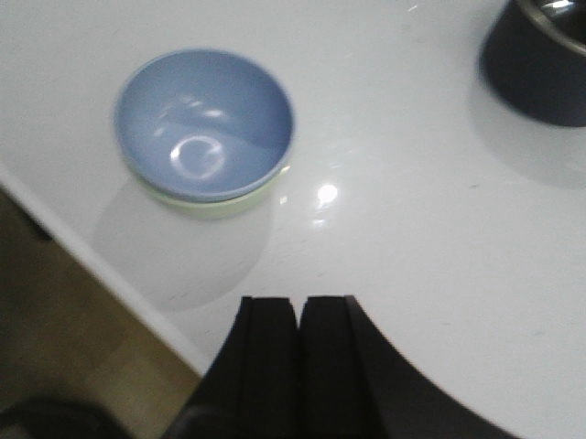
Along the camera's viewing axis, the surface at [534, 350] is 13.6 inches out.
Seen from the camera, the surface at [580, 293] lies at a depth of 14.7 inches.
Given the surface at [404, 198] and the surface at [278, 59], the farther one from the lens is the surface at [278, 59].
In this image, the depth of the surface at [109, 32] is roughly 18.8 inches.
